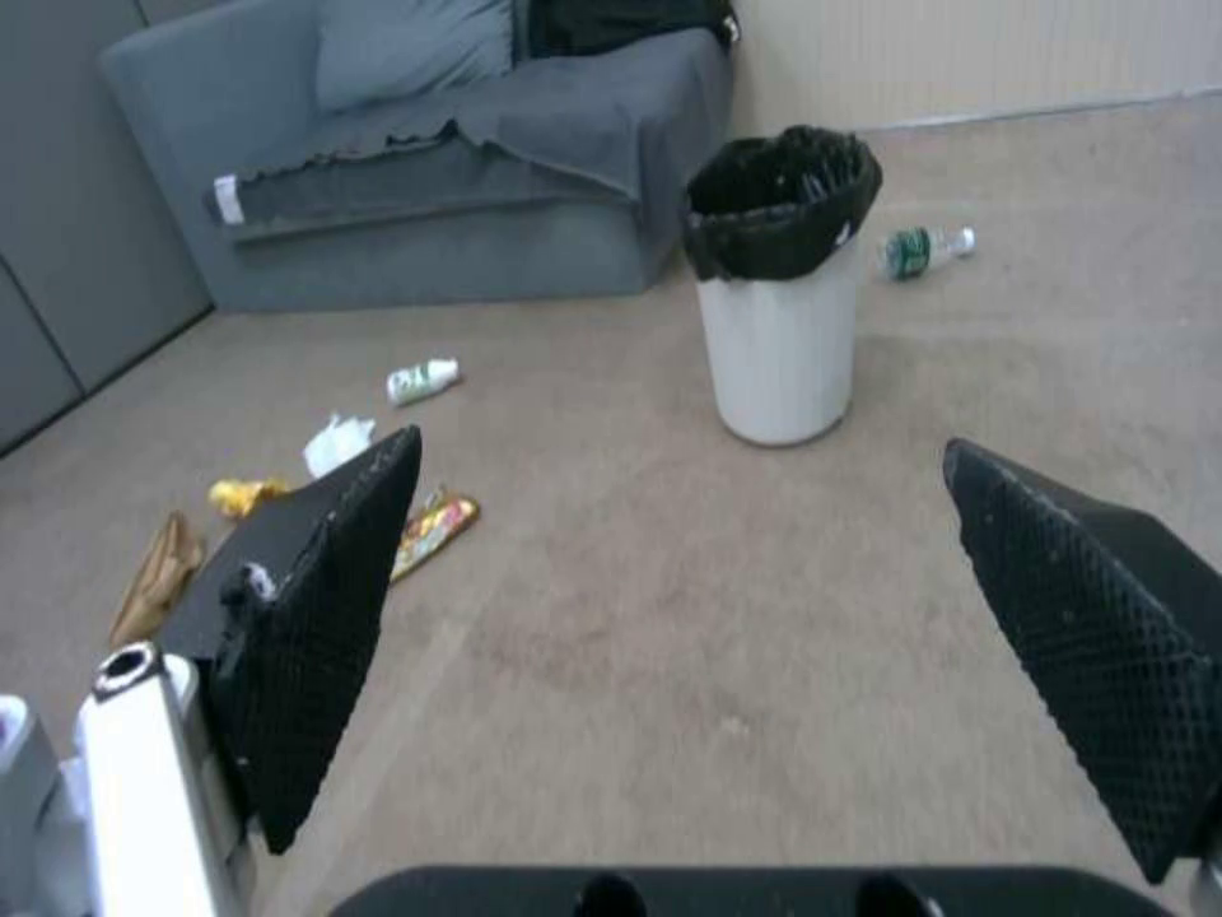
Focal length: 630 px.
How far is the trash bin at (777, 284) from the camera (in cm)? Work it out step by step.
Physical span ≈ 20.7 cm
Edge pixels: (695, 272), (855, 296)
Span in the image = √((855 - 695)² + (296 - 272)²) = 162 px
Distance from the camera = focal length × physical span / span in the image = 630 × 20.7 / 162 = 80.5 cm
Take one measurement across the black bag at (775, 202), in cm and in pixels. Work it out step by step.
Physical span ≈ 24.0 cm
Edge pixels: (686, 204), (872, 201)
Span in the image = √((872 - 686)² + (204 - 201)²) = 186 px
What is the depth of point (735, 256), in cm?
75.0
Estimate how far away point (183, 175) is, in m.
1.766
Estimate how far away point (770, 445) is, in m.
0.881
